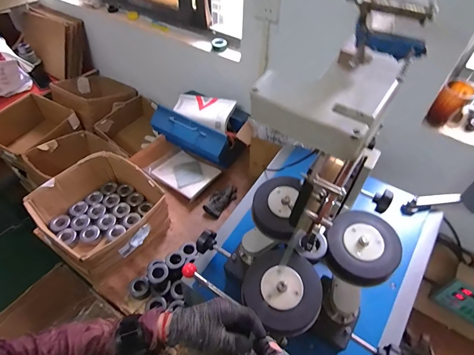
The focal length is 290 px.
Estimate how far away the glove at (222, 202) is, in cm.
112.7
